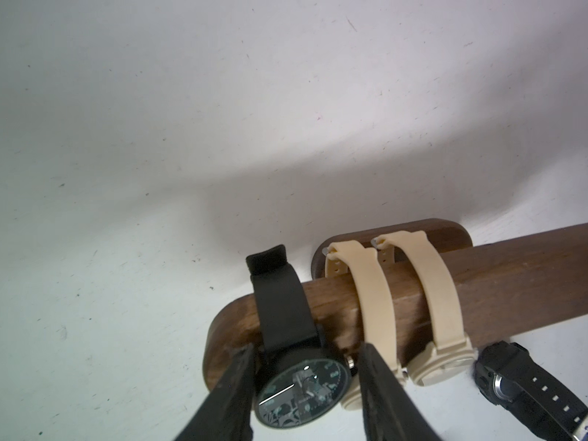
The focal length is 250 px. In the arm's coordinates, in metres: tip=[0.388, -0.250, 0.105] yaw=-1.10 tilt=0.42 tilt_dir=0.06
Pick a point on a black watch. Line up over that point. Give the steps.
Black watch: at (300, 390)
Spot straight below the gripper: (310, 357)
Offset right in the image ≈ -0.004 m
Offset up in the image ≈ -0.012 m
Image right, in the arm's axes = (cos(yaw), sin(yaw)) = (cos(-1.10), sin(-1.10)) = (0.454, -0.891)
Image up, in the arm's axes = (-sin(yaw), cos(yaw)) = (0.891, 0.454)
Move = offset right × image right + offset up × image up = -0.004 × (0.454, -0.891) + (-0.012) × (0.891, 0.454) = (-0.013, -0.002) m
New position = tip + move = (0.388, -0.250) + (-0.013, -0.002) = (0.375, -0.252) m
Distance to move = √((-0.013)² + (-0.002)²) = 0.013 m
Lined up before moving (within 0.02 m)? 0.013 < 0.02, so yes
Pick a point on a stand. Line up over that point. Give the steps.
Stand: at (495, 290)
Spot straight below the gripper: (310, 357)
Offset right in the image ≈ 0.092 m
Offset up in the image ≈ 0.014 m
Image right, in the arm's axes = (cos(yaw), sin(yaw)) = (cos(-1.10), sin(-1.10)) = (0.454, -0.891)
Image up, in the arm's axes = (-sin(yaw), cos(yaw)) = (0.891, 0.454)
Move = offset right × image right + offset up × image up = 0.092 × (0.454, -0.891) + 0.014 × (0.891, 0.454) = (0.054, -0.076) m
New position = tip + move = (0.388, -0.250) + (0.054, -0.076) = (0.442, -0.326) m
Distance to move = √(0.054² + (-0.076)²) = 0.093 m
Lined up before moving (within 0.02 m)? 0.093 ≥ 0.02, so no
